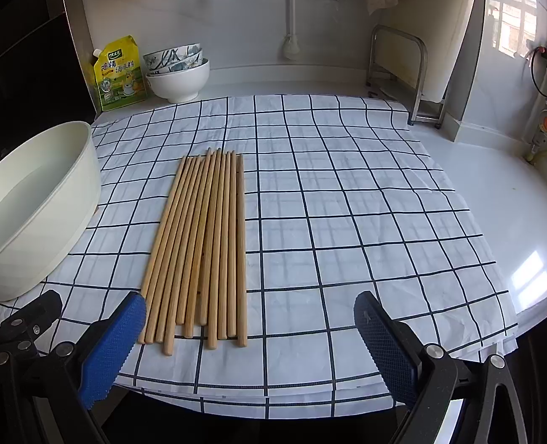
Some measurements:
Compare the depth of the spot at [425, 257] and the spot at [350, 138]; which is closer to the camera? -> the spot at [425, 257]
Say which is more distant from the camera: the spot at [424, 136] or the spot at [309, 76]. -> the spot at [309, 76]
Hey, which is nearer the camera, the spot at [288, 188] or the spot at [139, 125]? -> the spot at [288, 188]
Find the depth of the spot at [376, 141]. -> approximately 35.5 cm
